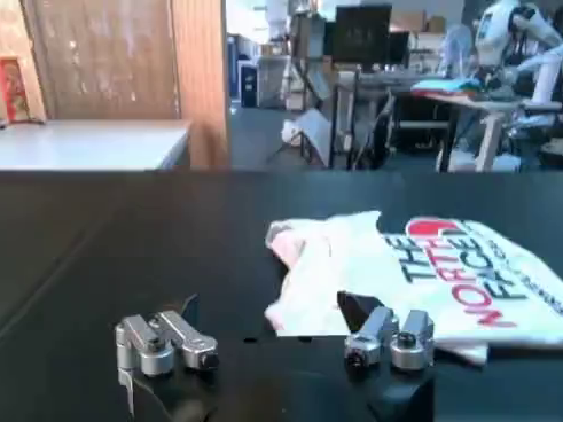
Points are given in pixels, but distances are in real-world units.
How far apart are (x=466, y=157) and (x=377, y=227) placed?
2.792 m

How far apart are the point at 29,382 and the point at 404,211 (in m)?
0.523

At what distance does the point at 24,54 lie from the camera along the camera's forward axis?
1.307 meters

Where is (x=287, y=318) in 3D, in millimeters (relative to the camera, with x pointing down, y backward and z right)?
(99, -352, 5)

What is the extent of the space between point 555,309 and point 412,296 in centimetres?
12.6

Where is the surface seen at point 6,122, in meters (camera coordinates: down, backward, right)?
(-0.315, -1.257, -0.973)

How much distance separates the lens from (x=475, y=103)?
1.826 meters

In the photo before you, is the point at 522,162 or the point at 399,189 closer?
the point at 399,189

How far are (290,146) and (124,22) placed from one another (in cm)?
301.8

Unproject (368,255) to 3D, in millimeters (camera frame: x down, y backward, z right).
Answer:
(51, -444, 99)

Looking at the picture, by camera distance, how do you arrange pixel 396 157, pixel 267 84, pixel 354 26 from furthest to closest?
pixel 267 84, pixel 396 157, pixel 354 26

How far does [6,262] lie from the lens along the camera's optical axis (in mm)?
449

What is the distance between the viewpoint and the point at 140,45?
1.357 m

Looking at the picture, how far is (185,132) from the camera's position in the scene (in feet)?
3.686

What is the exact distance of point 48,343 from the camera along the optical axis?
328 millimetres

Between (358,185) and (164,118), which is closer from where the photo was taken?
(358,185)

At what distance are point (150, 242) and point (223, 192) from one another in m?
0.201

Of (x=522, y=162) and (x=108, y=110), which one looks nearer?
(x=108, y=110)

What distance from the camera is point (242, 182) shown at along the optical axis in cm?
71.7

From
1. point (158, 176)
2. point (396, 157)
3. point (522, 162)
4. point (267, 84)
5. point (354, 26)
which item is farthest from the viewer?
point (267, 84)

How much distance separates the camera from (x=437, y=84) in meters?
2.084

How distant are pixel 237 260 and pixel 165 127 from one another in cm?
85.2

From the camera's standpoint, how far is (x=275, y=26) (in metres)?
5.936
